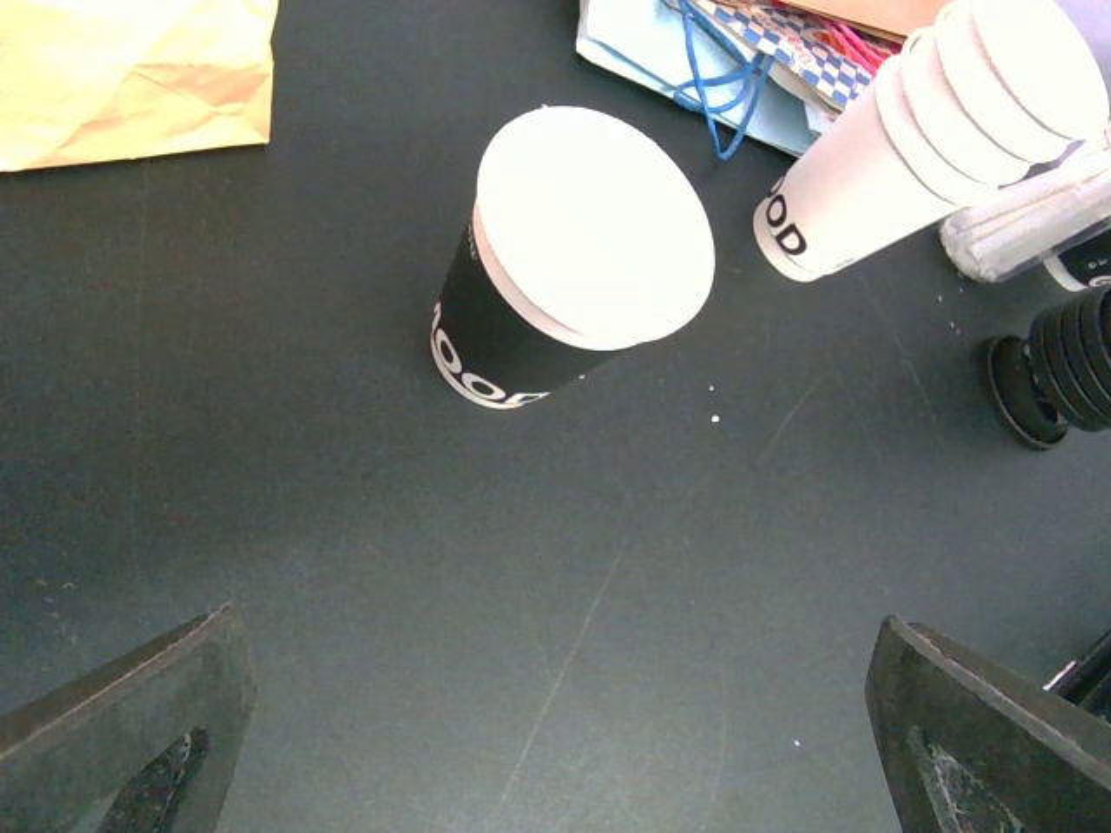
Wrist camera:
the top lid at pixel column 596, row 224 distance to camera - 8.8 inches
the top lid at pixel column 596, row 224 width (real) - 3.4 inches
